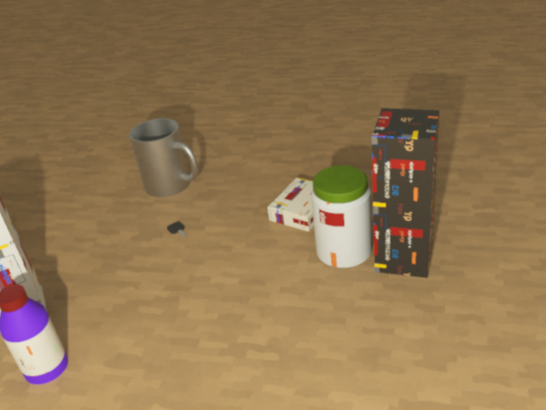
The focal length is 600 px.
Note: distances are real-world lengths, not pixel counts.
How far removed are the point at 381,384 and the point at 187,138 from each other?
2.180 feet

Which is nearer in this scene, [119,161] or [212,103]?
[119,161]

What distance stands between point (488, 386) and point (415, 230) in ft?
0.647

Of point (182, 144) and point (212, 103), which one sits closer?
point (182, 144)

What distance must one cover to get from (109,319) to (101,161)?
428mm

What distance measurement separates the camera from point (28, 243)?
928mm

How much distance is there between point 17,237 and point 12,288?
0.131 meters

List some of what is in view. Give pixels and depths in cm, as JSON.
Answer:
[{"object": "key", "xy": [177, 228], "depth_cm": 91.1}, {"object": "mug", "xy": [162, 157], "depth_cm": 95.1}, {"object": "bottle", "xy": [30, 336], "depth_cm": 65.8}]

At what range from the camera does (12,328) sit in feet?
2.134

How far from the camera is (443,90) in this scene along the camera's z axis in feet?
3.935

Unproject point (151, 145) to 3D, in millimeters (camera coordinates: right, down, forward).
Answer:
(-188, -92, 937)

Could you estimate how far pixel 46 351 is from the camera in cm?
68.0

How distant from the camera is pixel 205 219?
0.926 m

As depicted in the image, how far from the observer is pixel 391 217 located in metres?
0.725

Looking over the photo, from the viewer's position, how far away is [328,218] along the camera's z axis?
75.0 cm

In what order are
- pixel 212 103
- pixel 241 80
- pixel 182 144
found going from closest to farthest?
pixel 182 144, pixel 212 103, pixel 241 80

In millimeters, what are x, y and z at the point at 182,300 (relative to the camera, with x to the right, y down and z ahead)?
(-117, 124, 785)

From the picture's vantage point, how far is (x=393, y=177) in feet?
2.265
